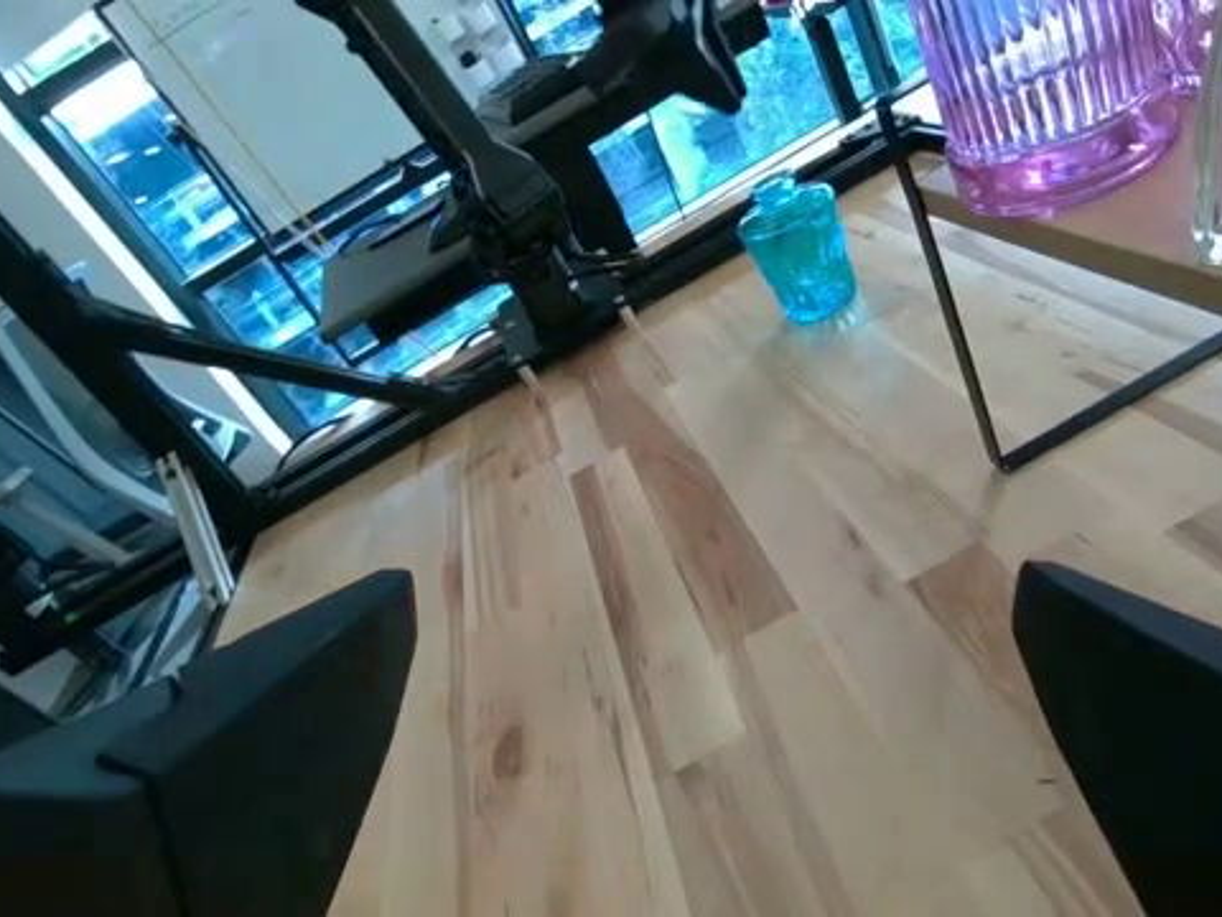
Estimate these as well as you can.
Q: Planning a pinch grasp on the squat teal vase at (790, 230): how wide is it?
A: Approx. 63 millimeters.
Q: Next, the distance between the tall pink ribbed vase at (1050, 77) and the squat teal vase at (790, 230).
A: Approx. 336 millimeters.
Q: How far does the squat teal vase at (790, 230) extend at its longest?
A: Approx. 106 millimeters.
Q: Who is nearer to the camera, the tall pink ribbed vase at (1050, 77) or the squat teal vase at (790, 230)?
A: The tall pink ribbed vase.
